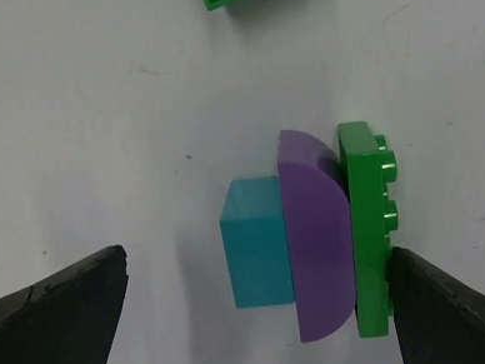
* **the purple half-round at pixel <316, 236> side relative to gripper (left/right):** right
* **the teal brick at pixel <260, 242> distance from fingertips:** 0.6 centimetres
